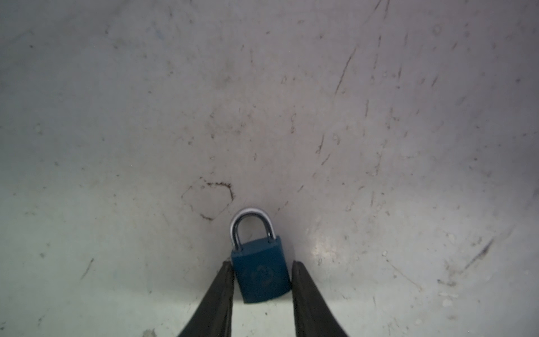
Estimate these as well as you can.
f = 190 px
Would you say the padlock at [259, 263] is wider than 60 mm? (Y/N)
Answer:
N
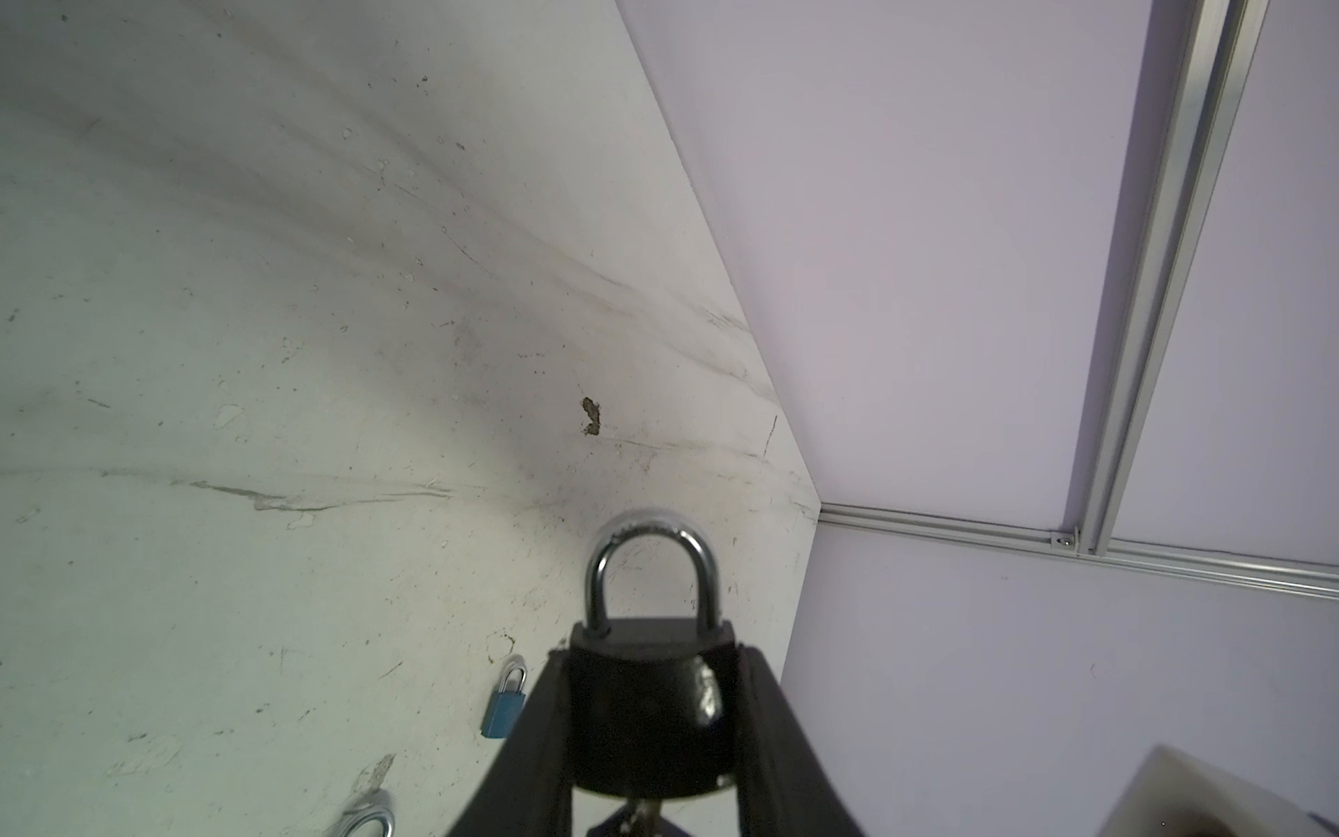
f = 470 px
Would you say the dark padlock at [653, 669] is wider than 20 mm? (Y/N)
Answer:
Y
